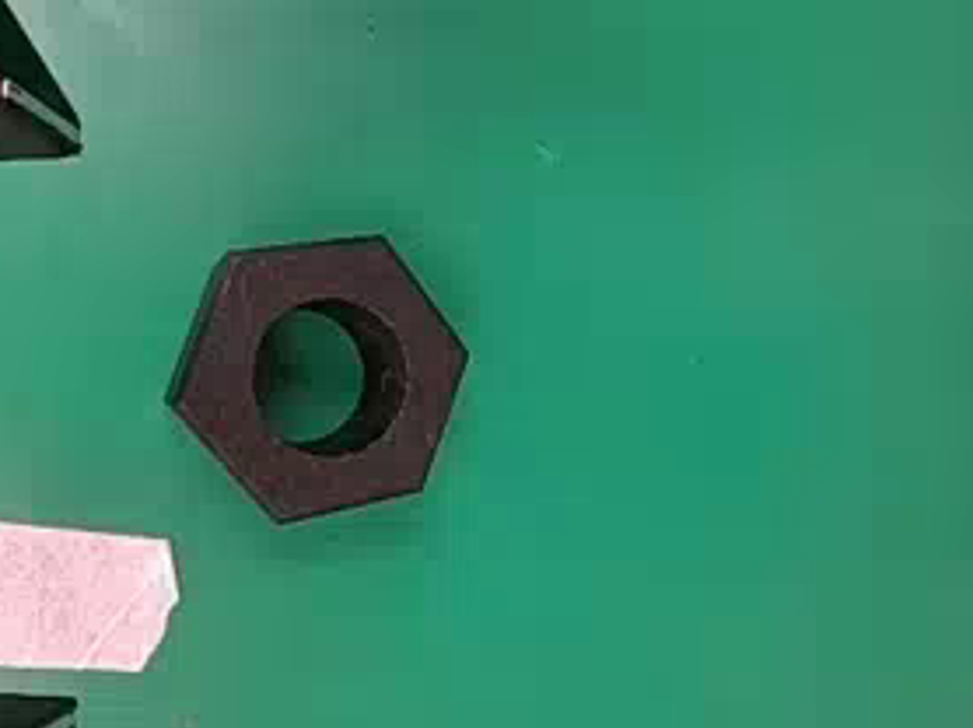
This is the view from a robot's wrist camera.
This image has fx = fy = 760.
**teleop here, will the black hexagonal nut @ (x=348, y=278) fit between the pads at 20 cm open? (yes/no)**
yes

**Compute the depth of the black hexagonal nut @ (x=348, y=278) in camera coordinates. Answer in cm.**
about 24.4 cm

